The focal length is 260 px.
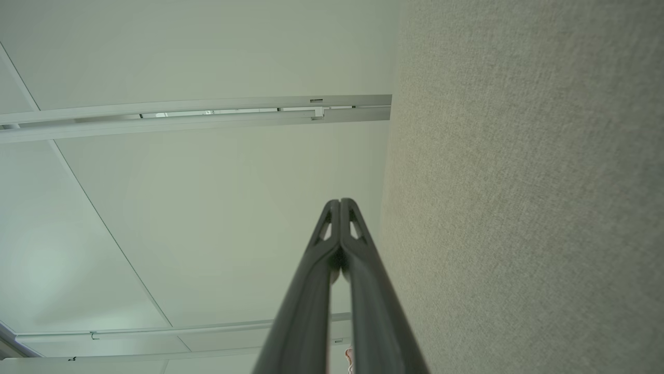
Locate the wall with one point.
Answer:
[207,208]

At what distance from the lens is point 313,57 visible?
1.952 ft

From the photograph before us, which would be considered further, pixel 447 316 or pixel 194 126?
pixel 194 126

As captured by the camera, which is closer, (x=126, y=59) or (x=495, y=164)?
(x=495, y=164)

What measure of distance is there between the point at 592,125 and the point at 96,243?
111.0cm

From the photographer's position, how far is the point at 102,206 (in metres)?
0.726

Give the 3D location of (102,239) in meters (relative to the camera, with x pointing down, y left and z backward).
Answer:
(0.168, 0.712, -0.777)

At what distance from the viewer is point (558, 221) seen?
13.9 cm

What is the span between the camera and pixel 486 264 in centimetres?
19.8

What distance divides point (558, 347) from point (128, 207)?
3.080 ft

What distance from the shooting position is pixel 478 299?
21.0 cm

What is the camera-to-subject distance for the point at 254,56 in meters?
0.584

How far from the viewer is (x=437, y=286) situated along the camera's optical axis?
28.2 centimetres

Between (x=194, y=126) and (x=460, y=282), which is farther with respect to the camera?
(x=194, y=126)

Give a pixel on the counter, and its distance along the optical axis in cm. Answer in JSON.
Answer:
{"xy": [518, 208], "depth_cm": 16.6}

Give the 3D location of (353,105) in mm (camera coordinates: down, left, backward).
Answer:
(-212, -59, -674)

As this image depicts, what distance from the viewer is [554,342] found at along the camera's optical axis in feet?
0.472

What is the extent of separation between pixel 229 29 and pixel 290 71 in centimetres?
15.4

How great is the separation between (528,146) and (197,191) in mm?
781
